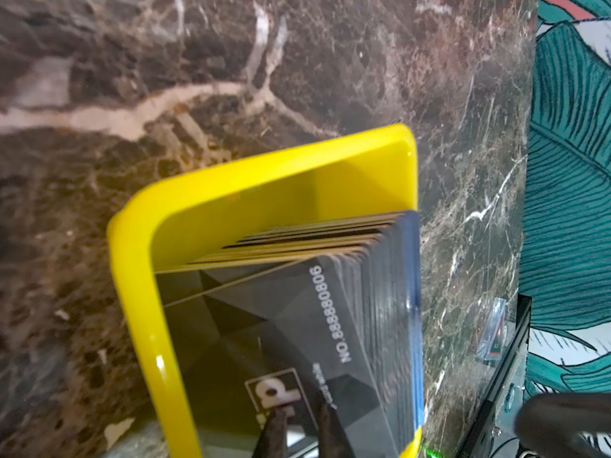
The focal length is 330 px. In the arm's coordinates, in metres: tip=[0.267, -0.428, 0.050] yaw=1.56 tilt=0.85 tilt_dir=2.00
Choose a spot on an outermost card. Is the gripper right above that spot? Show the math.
Outermost card: pixel (270, 339)
Going straight down, the gripper lands at: (295, 427)
Gap right in the image ~ -0.005 m
Gap up in the image ~ 0.025 m
Image right, in the arm's axes = (cos(yaw), sin(yaw)) = (cos(1.56), sin(1.56)) = (0.011, 1.000)
Image up, in the arm's axes = (-sin(yaw), cos(yaw)) = (-1.000, 0.011)
Move = gap right * image right + gap up * image up = -0.005 * (0.011, 1.000) + 0.025 * (-1.000, 0.011) = (-0.025, -0.005) m
Target = tip + move = (0.267, -0.428) + (-0.025, -0.005) = (0.242, -0.433) m
Length of the move = sqrt((-0.025)**2 + (-0.005)**2) = 0.025 m
Lined up (within 0.02 m)? 0.025 >= 0.02, so no
